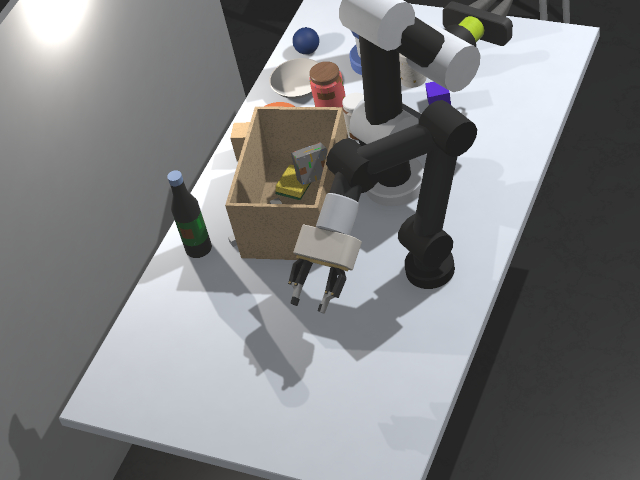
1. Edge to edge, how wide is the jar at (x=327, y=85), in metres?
0.07 meters.
